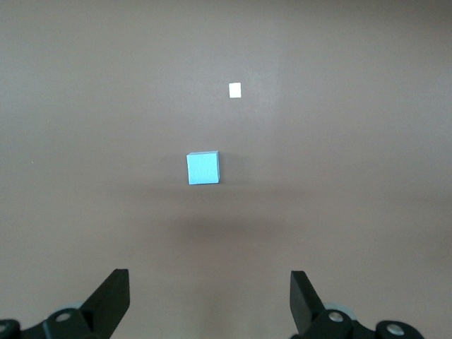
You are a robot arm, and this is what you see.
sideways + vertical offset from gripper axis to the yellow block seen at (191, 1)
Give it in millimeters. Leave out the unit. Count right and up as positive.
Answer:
yellow block not found
Can you see a blue block? Write 1 for yes and 0 for no.
Answer:
1
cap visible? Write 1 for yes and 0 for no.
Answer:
0
